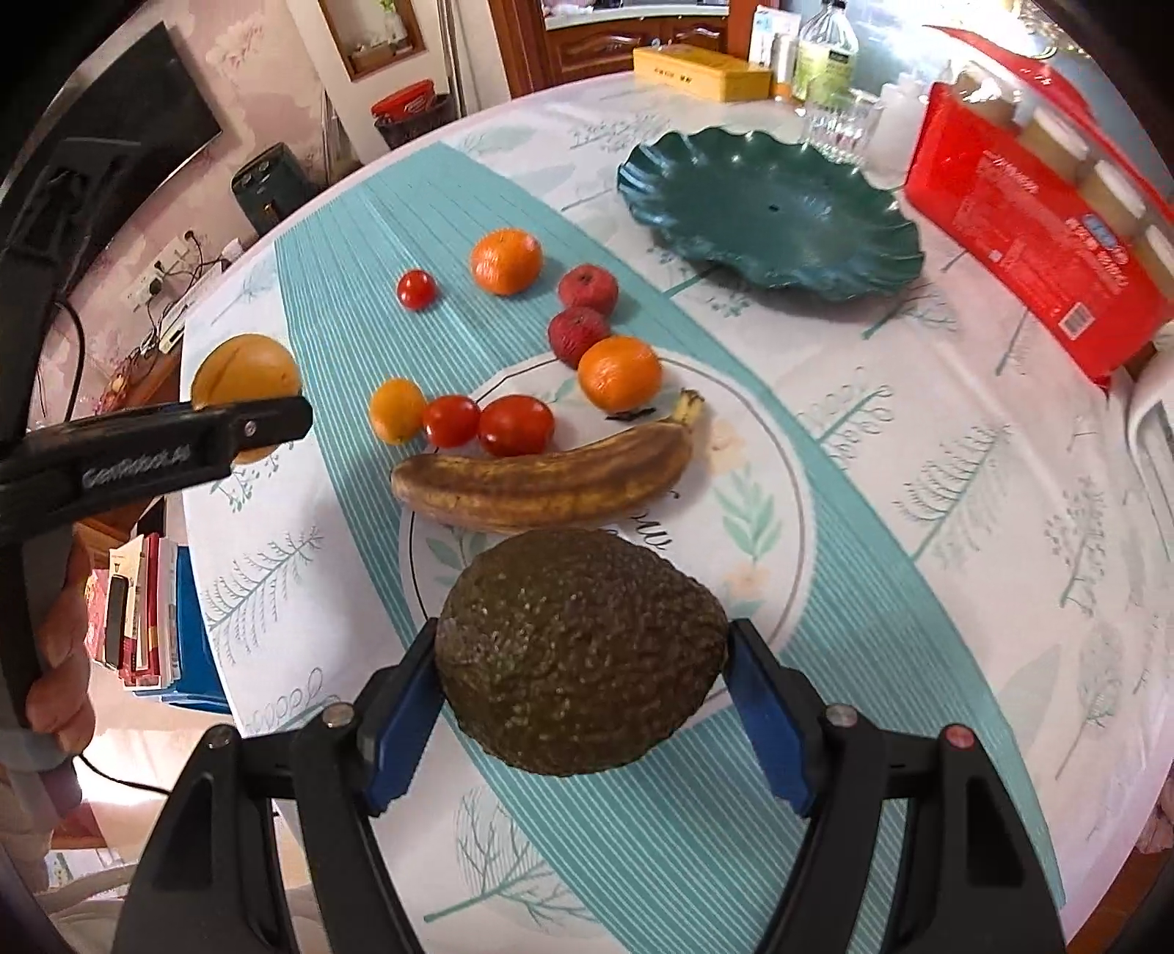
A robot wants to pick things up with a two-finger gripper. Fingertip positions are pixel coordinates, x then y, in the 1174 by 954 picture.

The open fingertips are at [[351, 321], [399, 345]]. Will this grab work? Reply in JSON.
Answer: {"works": false, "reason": "misses"}

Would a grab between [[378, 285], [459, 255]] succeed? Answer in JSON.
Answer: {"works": false, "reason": "misses"}

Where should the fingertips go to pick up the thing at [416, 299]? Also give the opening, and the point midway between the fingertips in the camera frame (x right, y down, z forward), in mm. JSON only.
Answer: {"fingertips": [[390, 316], [451, 280]], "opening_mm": 48, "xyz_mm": [-115, -141, 267]}

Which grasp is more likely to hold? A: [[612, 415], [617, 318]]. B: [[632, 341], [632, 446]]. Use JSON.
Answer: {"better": "B", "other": "blocked"}

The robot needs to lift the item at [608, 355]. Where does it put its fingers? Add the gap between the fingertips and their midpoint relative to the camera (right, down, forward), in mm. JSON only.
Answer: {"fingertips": [[559, 394], [681, 387]], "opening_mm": 62, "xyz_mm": [16, -58, 222]}

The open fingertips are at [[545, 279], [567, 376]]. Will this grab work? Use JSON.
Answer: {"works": false, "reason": "finger_hits_object"}

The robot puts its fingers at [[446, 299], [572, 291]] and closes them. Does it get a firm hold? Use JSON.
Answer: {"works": false, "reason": "slips"}

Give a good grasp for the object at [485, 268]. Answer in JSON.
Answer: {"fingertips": [[448, 284], [576, 266]]}

